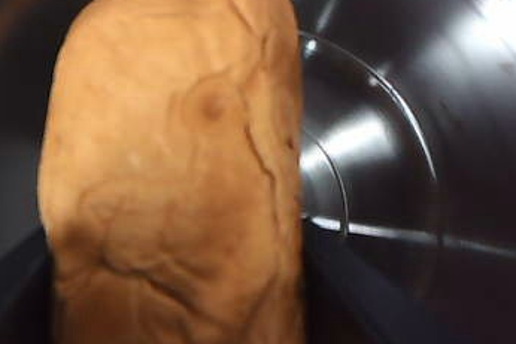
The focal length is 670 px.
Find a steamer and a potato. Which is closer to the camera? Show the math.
Steamer: pixel (463, 176), depth ≈ 15.9 cm
Potato: pixel (179, 203), depth ≈ 9.8 cm
Depths: 9.8 < 15.9
Closer to the camera: potato
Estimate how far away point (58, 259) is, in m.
0.10
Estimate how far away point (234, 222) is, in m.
0.10
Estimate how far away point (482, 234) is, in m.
0.16
